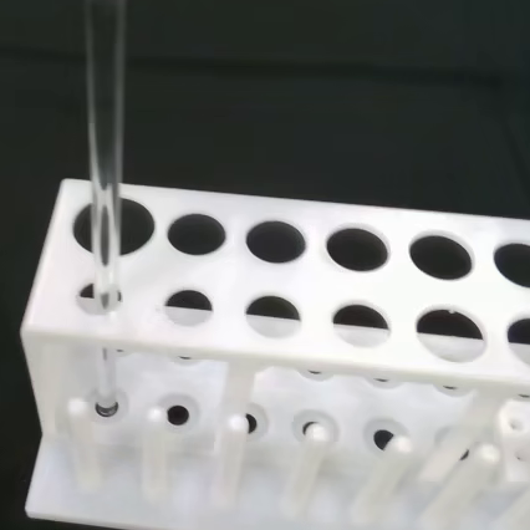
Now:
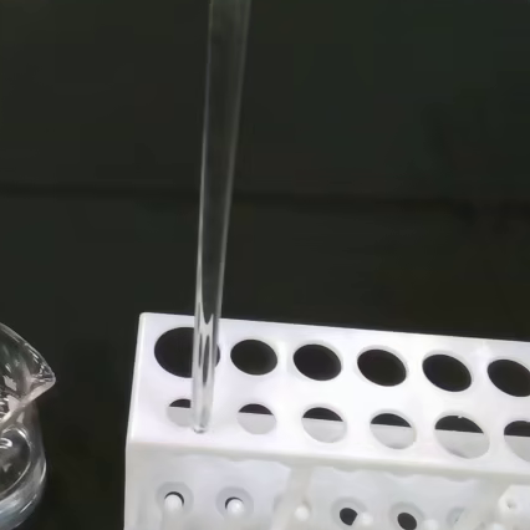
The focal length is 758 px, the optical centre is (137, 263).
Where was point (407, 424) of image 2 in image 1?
[381, 319]
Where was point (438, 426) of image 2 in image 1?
[422, 322]
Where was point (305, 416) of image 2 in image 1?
[251, 306]
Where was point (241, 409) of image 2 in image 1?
[172, 296]
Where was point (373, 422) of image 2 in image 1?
[338, 315]
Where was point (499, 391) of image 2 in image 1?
[507, 280]
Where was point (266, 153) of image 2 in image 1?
[263, 15]
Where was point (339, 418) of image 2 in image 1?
[294, 309]
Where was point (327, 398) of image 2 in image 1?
[282, 285]
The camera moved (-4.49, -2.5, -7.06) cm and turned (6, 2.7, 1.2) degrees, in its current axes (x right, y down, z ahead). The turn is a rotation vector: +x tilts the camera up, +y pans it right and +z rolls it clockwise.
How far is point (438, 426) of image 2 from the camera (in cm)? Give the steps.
Same point in image 1: (422, 322)
Lens distortion: small
Corrected for the turn = (422, 322) rotated by (-6, -2.7, -1.2) degrees = (387, 396)
Shift in x = 387 - 438 = -51 px
Pixels from centre = 387 - 137 = 250 px
Depth = (focal length × move right - pixels from centre × move ahead) / shift = (758 × (-4.49) - 250 × (-7.06)) / (-51) = (-3403.42 - (-1765)) / (-51) = -1638.42 / (-51) = 32.1 cm
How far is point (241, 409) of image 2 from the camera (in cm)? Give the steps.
Same point in image 1: (172, 296)
Lens distortion: small
Corrected for the turn = (172, 296) rotated by (-6, -2.7, -1.2) degrees = (138, 376)
Shift in x = 138 - 241 = -103 px
Pixels from centre = 138 - 137 = 1 px
Depth = (focal length × move right - pixels from centre × move ahead) / shift = (758 × (-4.49) - 1 × (-7.06)) / (-103) = (-3403.42 - (-7.06)) / (-103) = -3396.36 / (-103) = 33.0 cm
